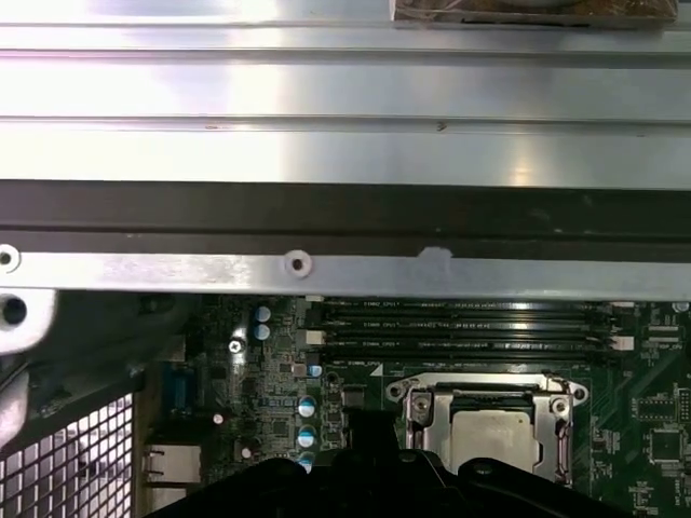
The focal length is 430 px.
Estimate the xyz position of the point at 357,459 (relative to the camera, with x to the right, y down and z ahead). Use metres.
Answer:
(0.004, 0.051, 0.112)

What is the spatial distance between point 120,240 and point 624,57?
0.291 metres

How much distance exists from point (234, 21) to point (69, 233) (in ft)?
0.731

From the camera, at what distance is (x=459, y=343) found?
0.712 ft

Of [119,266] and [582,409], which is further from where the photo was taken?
[582,409]

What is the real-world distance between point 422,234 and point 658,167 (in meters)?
0.252

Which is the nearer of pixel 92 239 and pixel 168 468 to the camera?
pixel 92 239

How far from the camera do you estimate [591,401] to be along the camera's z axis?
0.217m

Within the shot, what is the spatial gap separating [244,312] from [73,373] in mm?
113

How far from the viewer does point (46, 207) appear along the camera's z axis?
71mm

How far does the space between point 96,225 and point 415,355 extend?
17.3 cm

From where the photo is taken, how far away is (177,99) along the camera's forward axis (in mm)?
248

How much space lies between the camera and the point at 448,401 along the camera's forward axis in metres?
0.210

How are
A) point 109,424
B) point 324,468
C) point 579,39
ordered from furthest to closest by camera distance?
1. point 579,39
2. point 109,424
3. point 324,468

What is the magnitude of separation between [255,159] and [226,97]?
39 mm

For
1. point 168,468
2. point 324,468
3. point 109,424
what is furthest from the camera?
point 168,468

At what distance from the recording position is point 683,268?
71 millimetres

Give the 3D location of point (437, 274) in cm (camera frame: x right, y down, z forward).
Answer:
(1.6, 0.2, 7.1)

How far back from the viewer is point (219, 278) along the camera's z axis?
72mm

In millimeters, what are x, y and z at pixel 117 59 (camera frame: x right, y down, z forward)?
(-132, -119, 248)

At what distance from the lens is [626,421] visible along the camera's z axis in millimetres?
216

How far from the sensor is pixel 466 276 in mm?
71

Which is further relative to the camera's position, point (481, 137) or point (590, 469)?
point (481, 137)
